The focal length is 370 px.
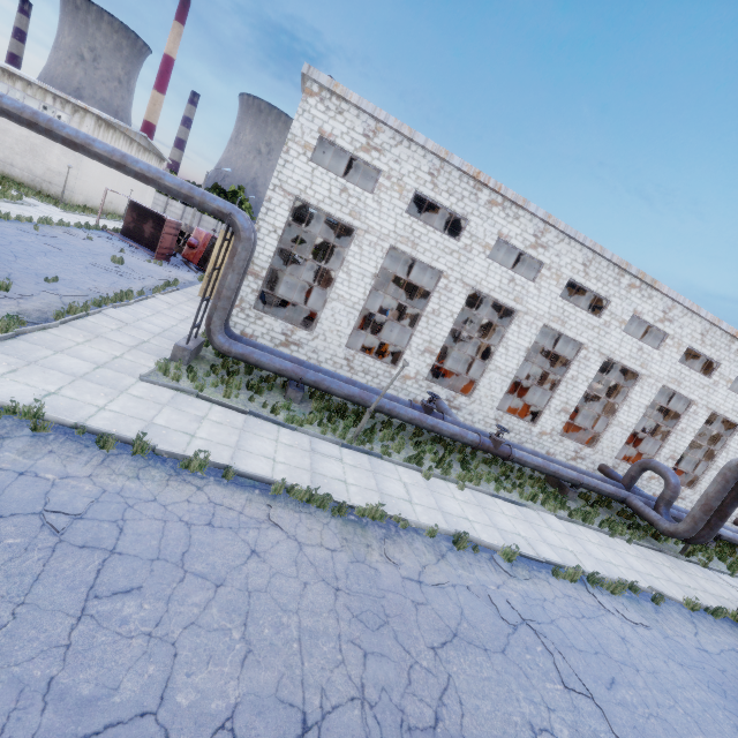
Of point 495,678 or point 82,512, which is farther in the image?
point 495,678

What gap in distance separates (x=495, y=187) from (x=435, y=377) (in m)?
10.8

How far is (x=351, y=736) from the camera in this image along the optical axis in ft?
14.7

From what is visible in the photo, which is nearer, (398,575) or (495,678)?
(495,678)

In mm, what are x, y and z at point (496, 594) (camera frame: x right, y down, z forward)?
(2833, 5012, 8203)

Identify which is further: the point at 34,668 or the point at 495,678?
the point at 495,678

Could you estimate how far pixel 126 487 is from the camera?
6.51m

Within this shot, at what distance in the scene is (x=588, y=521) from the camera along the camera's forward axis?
14.8m

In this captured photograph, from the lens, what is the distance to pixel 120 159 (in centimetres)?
1040

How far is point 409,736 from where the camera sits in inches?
188

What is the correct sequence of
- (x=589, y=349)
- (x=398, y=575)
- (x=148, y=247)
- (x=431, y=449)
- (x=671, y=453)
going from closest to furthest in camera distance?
(x=398, y=575), (x=431, y=449), (x=589, y=349), (x=671, y=453), (x=148, y=247)

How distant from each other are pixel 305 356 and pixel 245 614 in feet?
42.3

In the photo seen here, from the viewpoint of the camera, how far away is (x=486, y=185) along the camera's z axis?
1636 centimetres

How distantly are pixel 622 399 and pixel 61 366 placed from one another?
2564cm

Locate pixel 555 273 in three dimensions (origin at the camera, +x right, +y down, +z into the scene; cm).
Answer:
(924, -472, 1831)

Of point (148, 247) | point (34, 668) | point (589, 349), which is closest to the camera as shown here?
point (34, 668)

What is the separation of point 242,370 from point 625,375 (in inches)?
1770

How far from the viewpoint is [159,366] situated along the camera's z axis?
36.1 feet

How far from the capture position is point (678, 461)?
4172 centimetres

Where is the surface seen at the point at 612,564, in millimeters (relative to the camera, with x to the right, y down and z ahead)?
(8267, 6625, 12508)

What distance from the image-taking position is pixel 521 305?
60.7 ft

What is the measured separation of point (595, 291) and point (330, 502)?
58.1ft

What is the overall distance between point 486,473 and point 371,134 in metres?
14.6
